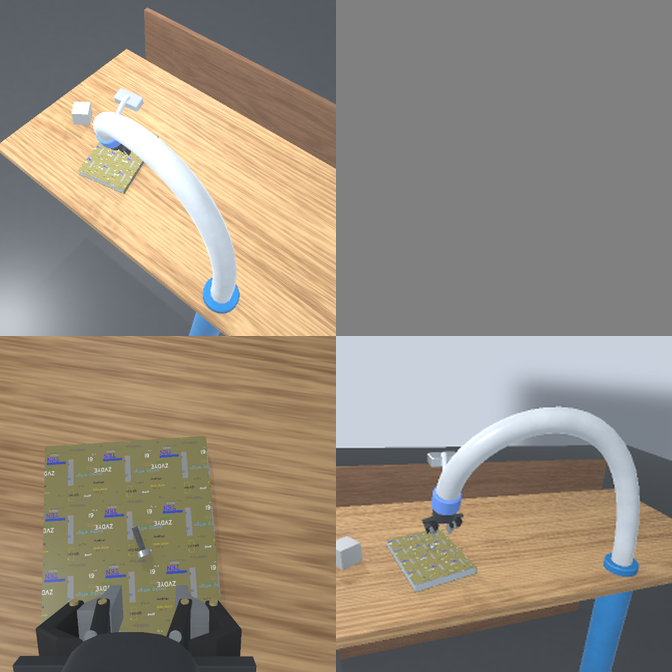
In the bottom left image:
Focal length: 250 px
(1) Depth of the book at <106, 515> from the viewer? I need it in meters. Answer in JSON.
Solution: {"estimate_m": 0.230}
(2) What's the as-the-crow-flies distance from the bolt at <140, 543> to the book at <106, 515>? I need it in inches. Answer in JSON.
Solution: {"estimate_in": 1.7}
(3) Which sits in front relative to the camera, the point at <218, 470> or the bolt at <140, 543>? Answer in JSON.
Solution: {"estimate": "bolt at <140, 543>"}
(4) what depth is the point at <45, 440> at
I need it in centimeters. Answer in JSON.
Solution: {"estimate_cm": 26.8}
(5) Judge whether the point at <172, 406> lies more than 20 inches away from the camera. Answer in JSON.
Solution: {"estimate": false}
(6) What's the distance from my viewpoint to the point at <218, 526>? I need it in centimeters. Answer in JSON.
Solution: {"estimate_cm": 24.6}
